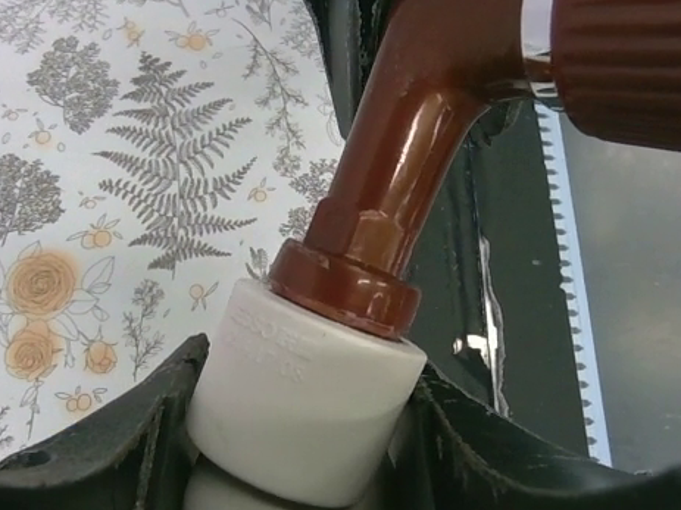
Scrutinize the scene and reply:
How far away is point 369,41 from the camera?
0.384 feet

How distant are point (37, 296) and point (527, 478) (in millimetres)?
325

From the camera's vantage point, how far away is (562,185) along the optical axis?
15.53 inches

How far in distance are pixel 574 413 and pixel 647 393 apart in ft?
0.168

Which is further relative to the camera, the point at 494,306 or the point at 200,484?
the point at 494,306

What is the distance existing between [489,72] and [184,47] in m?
0.346

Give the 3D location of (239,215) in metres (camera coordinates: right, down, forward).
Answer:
(-0.064, -0.025, 0.358)

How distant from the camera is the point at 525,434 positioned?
0.087 m

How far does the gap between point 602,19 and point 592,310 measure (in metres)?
0.313

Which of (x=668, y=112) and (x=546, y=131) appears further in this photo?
(x=546, y=131)

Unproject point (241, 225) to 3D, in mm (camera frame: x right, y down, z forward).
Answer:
(-61, -18, 356)

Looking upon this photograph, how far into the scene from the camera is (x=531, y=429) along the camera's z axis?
1.090 feet

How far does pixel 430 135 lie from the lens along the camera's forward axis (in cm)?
9.8

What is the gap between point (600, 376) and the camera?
0.352 metres

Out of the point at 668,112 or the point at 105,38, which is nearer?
the point at 668,112

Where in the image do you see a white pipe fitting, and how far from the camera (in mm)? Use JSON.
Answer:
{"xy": [303, 416], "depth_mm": 94}

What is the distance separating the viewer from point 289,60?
0.403m

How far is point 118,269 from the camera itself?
33.5cm
